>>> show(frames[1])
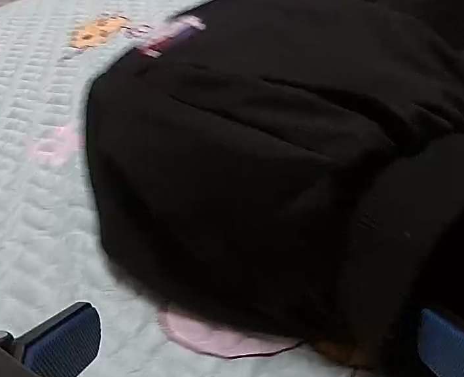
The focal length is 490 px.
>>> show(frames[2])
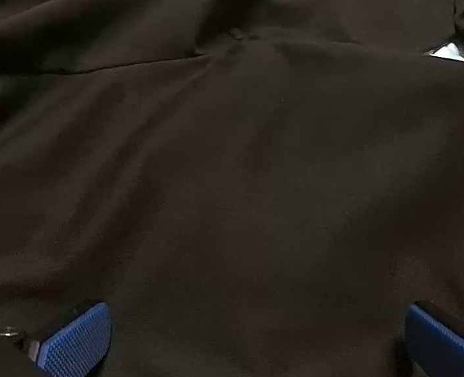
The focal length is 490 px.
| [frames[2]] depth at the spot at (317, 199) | 185 mm |
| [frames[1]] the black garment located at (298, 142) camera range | 182 mm |
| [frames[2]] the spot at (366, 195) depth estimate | 188 mm |
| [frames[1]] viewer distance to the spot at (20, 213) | 327 mm |
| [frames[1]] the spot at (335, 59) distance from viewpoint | 209 mm |
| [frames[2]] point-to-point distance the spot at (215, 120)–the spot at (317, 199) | 51 mm |
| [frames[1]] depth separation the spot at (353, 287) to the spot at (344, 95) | 25 mm |
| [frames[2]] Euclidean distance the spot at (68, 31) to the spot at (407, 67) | 150 mm |
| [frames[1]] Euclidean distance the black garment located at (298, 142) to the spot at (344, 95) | 30 mm |
